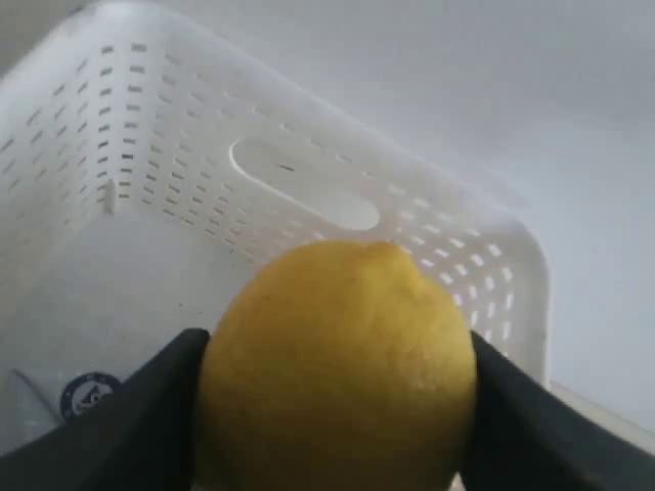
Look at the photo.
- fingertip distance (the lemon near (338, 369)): 4.2 cm
